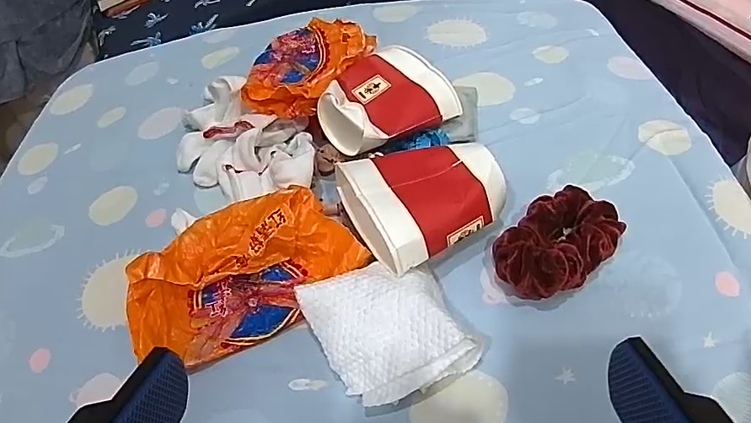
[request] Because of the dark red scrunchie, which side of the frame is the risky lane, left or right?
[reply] right
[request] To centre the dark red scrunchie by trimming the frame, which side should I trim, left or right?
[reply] left
